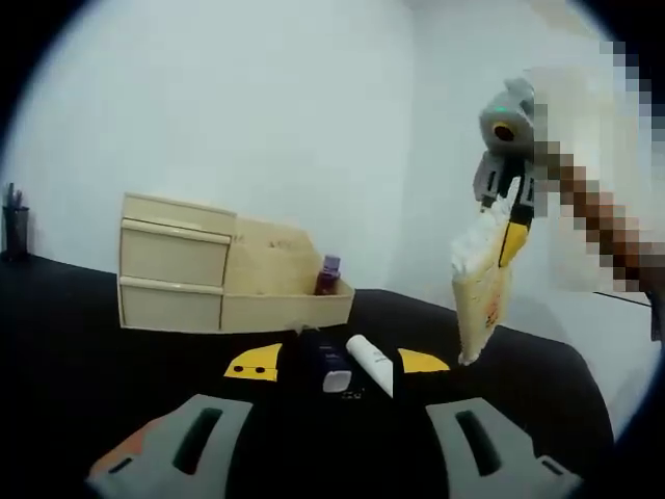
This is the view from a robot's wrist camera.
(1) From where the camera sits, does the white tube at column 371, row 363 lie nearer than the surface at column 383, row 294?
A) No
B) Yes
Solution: B
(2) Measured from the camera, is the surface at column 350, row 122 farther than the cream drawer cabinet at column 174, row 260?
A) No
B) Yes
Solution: B
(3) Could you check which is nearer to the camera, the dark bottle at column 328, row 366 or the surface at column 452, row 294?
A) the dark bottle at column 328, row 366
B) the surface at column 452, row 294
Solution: A
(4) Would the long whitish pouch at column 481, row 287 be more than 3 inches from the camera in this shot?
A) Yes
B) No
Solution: A
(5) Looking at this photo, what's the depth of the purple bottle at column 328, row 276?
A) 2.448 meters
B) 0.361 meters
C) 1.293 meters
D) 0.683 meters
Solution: B
